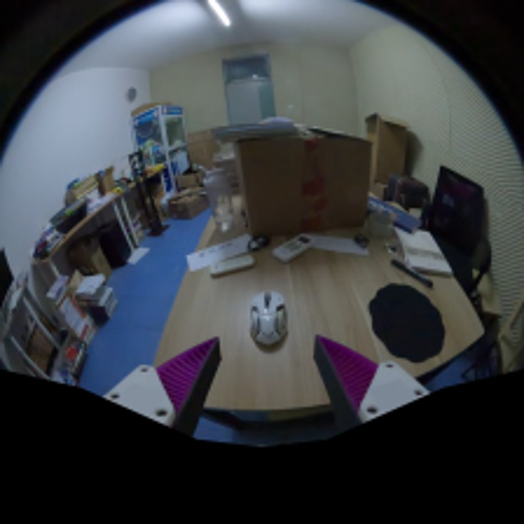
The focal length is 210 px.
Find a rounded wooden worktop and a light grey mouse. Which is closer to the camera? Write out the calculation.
Rounded wooden worktop: pixel (328, 300), depth ≈ 42.5 cm
Light grey mouse: pixel (270, 316), depth ≈ 35.8 cm
Depths: 35.8 < 42.5
Answer: light grey mouse
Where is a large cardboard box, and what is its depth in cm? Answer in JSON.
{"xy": [302, 181], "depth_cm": 55.2}
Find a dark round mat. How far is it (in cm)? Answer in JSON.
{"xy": [410, 319], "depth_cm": 34.3}
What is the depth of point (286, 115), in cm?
301.1
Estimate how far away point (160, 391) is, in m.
0.073
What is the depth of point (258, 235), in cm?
65.0
